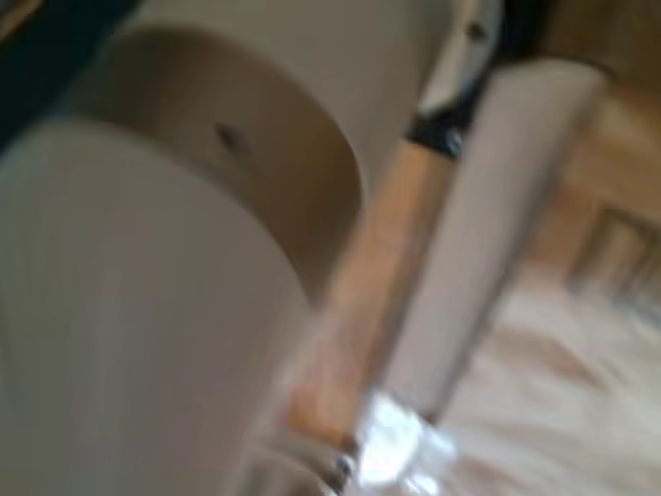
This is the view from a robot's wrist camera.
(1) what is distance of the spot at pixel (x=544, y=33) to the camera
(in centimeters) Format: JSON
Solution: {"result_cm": 30.8}
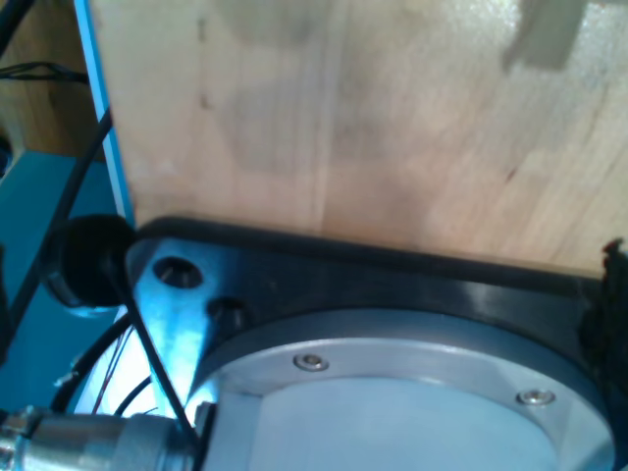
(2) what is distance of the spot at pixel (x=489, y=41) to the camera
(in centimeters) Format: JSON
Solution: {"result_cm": 9.0}
